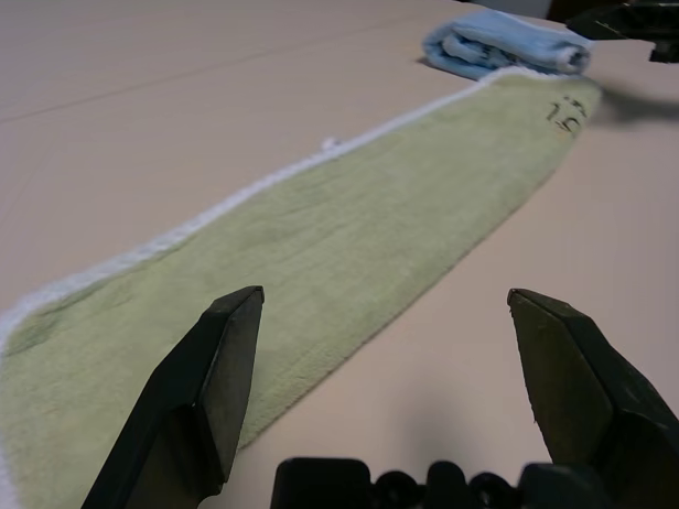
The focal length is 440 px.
1. Which of the point at (284, 258) and the point at (92, 41) is the camera farther from?
the point at (92, 41)
2. Which of the point at (448, 152) and the point at (552, 218) is the camera farther from?
the point at (448, 152)
3. Which of the point at (128, 49) and the point at (554, 256) is the camera farther from?
the point at (128, 49)
4. For this image, determine the depth of the point at (225, 271). Roughly is fine.
23 centimeters
